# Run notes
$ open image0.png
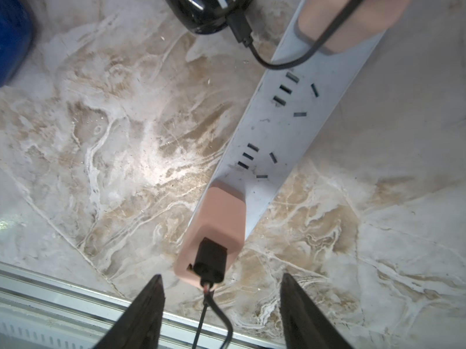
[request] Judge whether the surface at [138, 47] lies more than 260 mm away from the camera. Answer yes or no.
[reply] No.
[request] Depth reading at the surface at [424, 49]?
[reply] Approximately 125 mm.
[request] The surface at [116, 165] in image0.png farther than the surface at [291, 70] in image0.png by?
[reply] Approximately 56 mm.
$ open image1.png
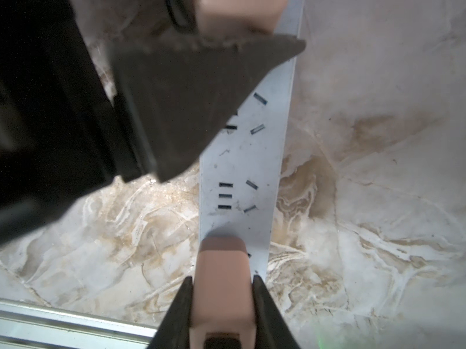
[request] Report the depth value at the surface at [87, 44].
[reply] Approximately 107 mm.
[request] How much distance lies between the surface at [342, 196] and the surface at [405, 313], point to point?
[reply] Approximately 128 mm.
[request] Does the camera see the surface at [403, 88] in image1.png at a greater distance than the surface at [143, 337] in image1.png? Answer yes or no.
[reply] No.
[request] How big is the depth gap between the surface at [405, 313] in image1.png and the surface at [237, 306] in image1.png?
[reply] Approximately 112 mm.
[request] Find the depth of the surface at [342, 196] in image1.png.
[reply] Approximately 144 mm.
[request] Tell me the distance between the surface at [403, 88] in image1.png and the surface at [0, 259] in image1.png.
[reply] Approximately 309 mm.
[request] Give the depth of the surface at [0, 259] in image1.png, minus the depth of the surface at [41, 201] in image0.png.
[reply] -36 mm.
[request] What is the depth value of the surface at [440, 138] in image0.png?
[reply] Approximately 142 mm.
